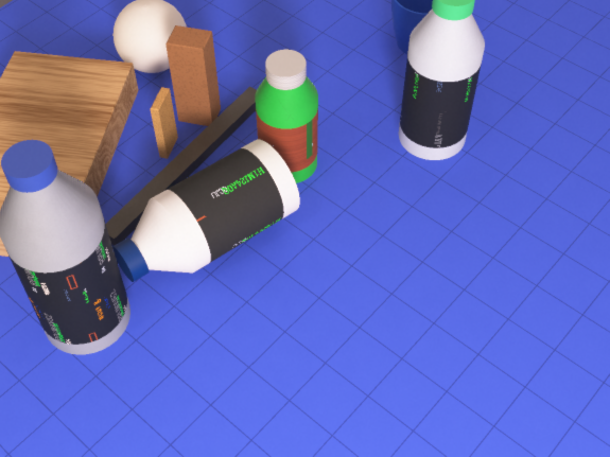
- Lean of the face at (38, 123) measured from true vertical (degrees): 90
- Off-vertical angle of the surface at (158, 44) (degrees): 25
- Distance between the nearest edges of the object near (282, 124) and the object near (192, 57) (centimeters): 5.3
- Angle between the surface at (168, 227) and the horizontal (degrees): 40
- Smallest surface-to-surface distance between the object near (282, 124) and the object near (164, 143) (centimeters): 7.5
